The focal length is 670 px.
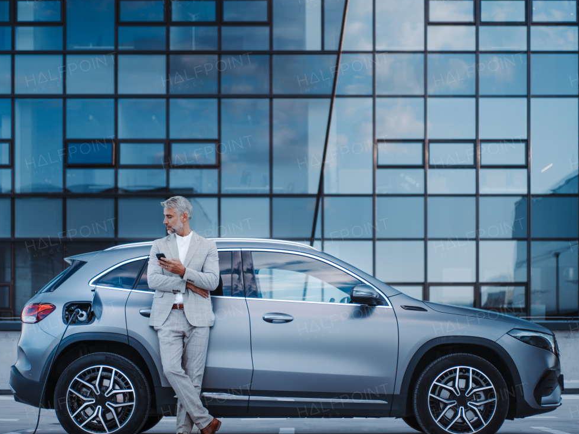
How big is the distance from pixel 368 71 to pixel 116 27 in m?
6.18

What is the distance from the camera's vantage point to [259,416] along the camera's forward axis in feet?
18.6

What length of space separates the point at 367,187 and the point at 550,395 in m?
10.4

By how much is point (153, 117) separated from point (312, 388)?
11598mm

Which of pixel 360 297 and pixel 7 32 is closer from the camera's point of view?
pixel 360 297

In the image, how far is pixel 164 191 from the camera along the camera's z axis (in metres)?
16.0

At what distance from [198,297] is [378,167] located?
11.0 m

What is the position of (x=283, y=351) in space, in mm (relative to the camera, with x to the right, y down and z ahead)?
(-50, 1148, 5775)

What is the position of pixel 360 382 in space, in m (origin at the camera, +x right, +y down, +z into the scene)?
(0.61, 1.42, 5.79)

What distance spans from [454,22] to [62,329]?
13.3 m

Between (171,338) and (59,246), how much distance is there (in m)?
11.2

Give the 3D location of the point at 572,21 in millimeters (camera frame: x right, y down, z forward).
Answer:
(6885, -4755, 16255)

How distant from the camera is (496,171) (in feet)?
52.9

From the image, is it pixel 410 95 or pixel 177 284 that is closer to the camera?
pixel 177 284

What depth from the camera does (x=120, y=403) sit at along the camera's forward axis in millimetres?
5781

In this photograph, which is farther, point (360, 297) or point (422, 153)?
point (422, 153)

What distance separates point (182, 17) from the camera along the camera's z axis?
53.5ft

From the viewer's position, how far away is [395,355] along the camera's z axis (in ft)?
19.1

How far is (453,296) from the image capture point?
1615 centimetres

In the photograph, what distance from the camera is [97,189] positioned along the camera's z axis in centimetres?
1595

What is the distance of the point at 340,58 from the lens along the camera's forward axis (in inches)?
640
